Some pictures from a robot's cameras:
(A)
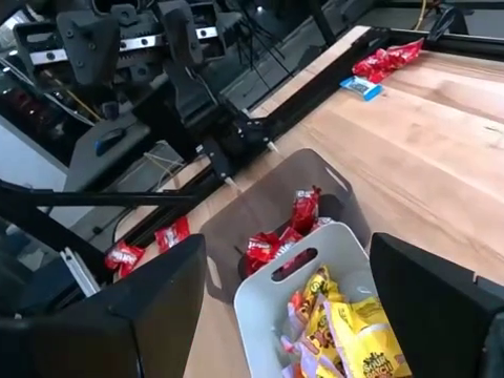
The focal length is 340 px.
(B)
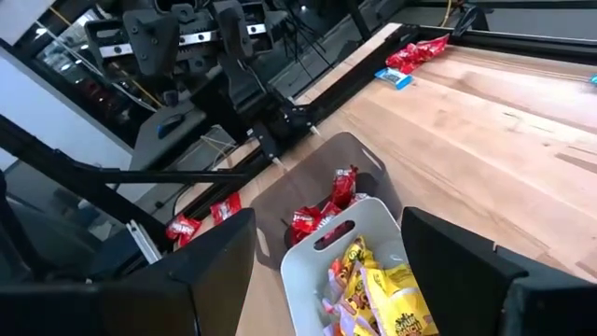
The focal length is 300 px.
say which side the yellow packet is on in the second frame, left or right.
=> right
